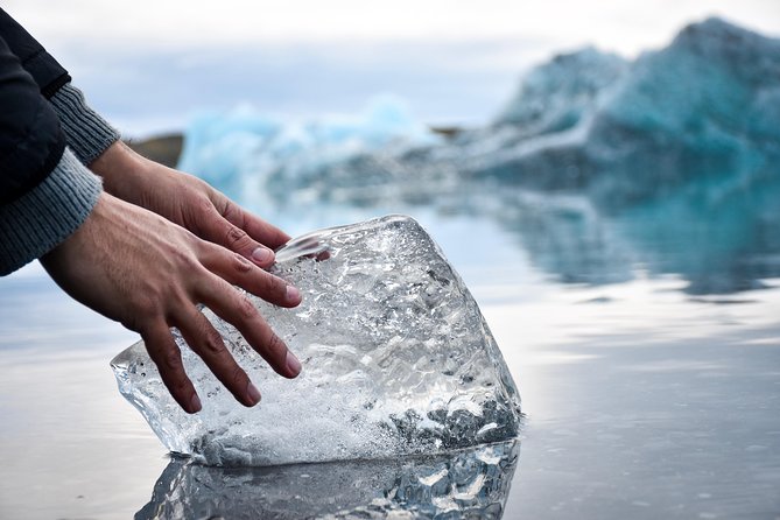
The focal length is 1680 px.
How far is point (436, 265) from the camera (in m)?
1.10
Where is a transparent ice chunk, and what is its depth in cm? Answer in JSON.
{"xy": [350, 359], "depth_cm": 106.0}
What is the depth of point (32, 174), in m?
0.86
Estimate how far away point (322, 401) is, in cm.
104.5
